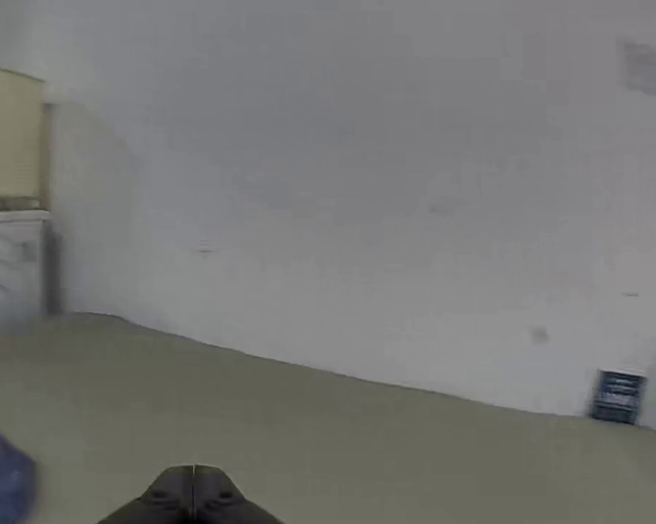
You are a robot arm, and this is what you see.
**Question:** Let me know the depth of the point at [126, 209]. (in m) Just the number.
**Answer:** 1.228

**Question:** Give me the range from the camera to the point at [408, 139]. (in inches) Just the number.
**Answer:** 42.0

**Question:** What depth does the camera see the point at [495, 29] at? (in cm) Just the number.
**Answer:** 99.7

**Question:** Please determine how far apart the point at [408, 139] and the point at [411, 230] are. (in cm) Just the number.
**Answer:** 23.6

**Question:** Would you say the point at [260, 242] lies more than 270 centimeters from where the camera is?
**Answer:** No.

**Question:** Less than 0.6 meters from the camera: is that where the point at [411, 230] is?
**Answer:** No.

